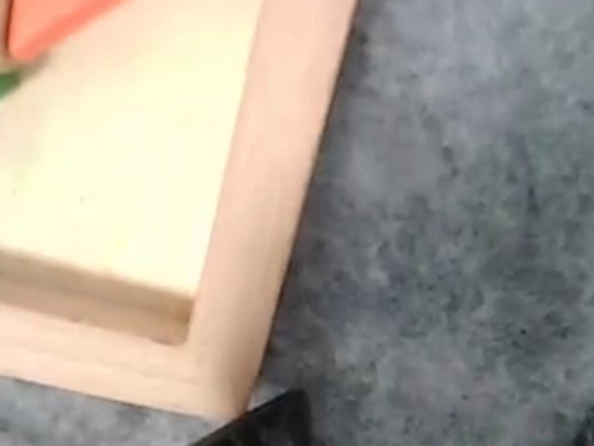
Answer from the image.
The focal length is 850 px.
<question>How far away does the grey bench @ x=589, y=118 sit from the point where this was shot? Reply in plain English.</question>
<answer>The z-distance from the camera to the grey bench @ x=589, y=118 is 10.2 cm.</answer>
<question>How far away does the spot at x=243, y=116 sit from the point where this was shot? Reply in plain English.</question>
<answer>The z-distance from the camera to the spot at x=243, y=116 is 9.9 cm.</answer>
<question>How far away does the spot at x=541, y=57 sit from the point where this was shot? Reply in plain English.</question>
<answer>The z-distance from the camera to the spot at x=541, y=57 is 10.1 cm.</answer>
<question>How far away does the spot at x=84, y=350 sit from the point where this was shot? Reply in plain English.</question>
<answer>The z-distance from the camera to the spot at x=84, y=350 is 10.8 cm.</answer>
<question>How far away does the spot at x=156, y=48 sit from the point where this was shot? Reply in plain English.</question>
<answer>The z-distance from the camera to the spot at x=156, y=48 is 10.3 cm.</answer>
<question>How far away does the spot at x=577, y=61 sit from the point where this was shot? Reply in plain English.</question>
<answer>The z-distance from the camera to the spot at x=577, y=61 is 10.1 cm.</answer>
